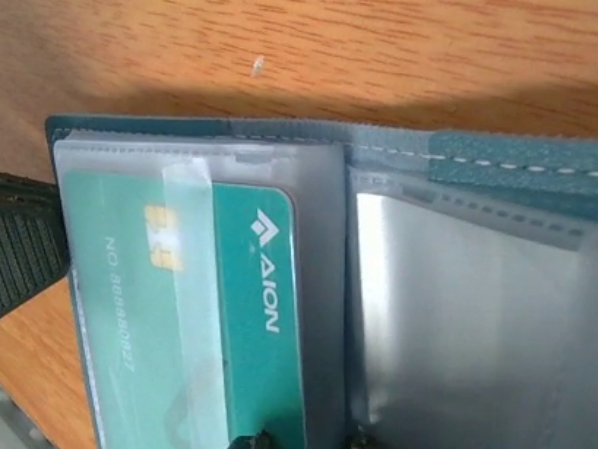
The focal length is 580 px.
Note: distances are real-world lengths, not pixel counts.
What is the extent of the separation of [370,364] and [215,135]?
47 mm

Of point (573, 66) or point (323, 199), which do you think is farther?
point (323, 199)

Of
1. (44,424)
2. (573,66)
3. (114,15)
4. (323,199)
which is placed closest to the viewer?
(573,66)

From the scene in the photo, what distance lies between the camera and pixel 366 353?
9.3cm

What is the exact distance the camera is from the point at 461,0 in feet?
0.235

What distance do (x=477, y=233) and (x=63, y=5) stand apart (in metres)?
0.104

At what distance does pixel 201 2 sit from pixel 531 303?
0.073 meters

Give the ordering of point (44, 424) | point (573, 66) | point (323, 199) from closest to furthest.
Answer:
1. point (573, 66)
2. point (323, 199)
3. point (44, 424)

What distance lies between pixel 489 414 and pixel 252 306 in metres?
0.039

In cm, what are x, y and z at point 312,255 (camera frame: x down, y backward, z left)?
(0.5, -8.7, -0.2)

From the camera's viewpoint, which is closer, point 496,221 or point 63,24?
point 496,221

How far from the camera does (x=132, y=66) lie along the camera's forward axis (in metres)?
0.117

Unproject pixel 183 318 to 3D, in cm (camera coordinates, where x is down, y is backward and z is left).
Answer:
(1.7, -10.5, 2.1)

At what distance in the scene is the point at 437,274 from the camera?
0.083 meters

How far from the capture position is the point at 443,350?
0.084m

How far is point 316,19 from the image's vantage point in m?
0.086

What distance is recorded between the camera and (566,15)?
6.4 centimetres

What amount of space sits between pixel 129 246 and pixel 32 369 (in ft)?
0.350

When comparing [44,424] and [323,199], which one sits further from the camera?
[44,424]

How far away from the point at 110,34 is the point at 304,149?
61 millimetres

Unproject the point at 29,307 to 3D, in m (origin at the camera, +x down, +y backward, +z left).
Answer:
(0.026, -0.179, 0.085)

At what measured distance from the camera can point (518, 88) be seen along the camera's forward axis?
0.227 feet

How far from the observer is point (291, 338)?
0.287 ft
